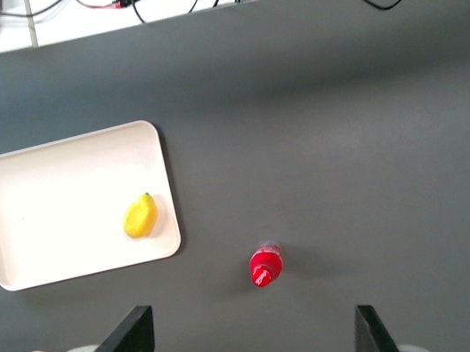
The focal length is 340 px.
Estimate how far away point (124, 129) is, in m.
0.669
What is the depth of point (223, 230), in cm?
65.9
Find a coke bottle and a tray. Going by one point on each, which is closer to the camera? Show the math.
Coke bottle: pixel (265, 265), depth ≈ 49.4 cm
Tray: pixel (36, 246), depth ≈ 67.5 cm
Depths: 49.4 < 67.5
Closer to the camera: coke bottle
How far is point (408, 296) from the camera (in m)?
0.643
